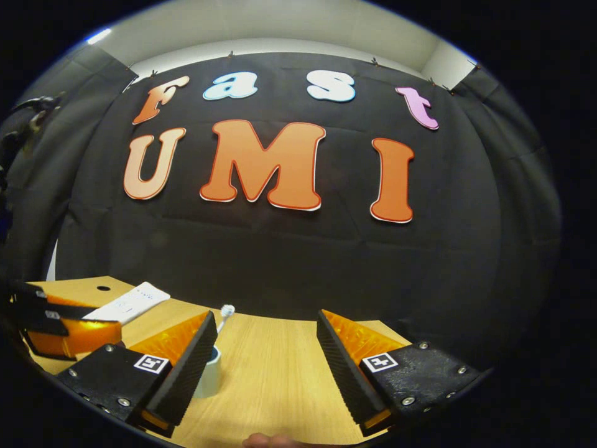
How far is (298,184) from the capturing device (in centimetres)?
52.1

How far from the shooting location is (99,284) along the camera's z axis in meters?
0.384

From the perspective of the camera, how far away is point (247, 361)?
0.277 m

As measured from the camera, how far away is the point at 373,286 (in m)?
0.531

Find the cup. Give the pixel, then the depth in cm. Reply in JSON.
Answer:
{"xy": [209, 373], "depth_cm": 17.2}

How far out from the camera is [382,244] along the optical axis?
0.528m

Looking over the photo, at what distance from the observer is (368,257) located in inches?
20.85

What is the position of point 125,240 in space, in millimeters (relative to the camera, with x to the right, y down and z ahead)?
(-613, 63, 508)

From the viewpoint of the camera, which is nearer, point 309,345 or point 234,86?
point 309,345

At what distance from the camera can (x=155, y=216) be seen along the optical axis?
0.515 metres

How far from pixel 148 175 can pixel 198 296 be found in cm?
49.4

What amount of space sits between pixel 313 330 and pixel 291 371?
0.214 meters

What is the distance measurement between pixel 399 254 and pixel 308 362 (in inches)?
16.11

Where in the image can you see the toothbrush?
(226, 313)

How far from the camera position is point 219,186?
0.519 metres

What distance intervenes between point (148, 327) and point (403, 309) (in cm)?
72.6

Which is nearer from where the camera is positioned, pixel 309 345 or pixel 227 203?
pixel 309 345

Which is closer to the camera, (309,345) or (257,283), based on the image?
(309,345)

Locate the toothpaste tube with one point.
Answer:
(128, 304)

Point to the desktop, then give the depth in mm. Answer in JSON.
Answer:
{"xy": [273, 354], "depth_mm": 320}

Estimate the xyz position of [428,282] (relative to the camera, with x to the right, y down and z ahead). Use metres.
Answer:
(0.439, 0.206, 0.527)
